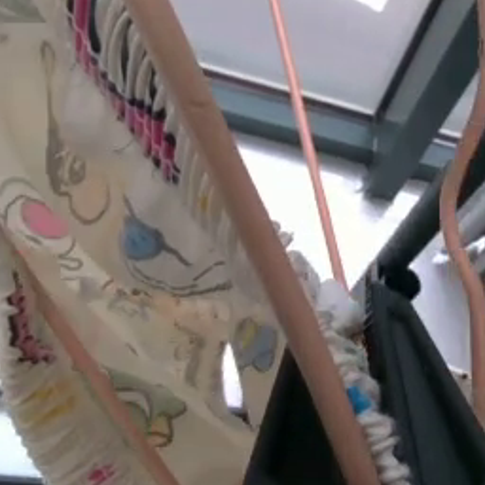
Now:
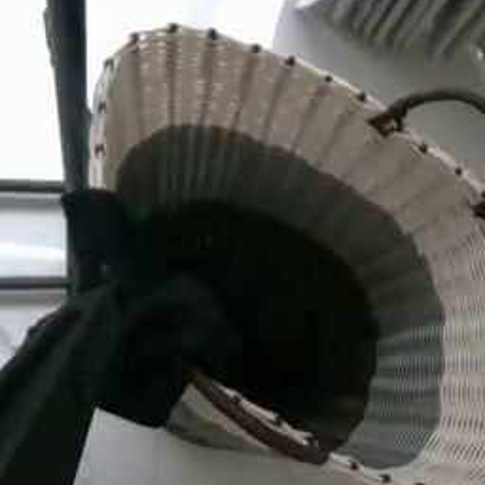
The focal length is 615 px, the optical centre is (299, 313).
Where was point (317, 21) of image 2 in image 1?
[455, 276]
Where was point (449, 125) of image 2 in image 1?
out of view
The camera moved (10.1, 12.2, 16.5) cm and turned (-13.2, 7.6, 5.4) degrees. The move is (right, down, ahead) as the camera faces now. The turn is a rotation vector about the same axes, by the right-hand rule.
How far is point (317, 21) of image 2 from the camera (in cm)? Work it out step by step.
Match in image 1: (455, 276)
Lens distortion: small
With the camera's turn undone = (455, 276) rotated by (13.2, -7.6, -5.4) degrees = (364, 121)
Shift in y = 121 − 21 = 100 px
Pixels from centre = 121 − 313 = -192 px
Depth = (focal length × move down − pixels from centre × move ahead) ÷ shift = (615 × 12.2 − (-192) × 16.5) ÷ 100 = (7503 − (-3168)) ÷ 100 = 10671 ÷ 100 = 106.7 cm
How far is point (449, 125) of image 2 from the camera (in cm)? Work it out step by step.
Match in image 1: out of view, so can't triangulate
Depth by eye ≈ 111.4 cm
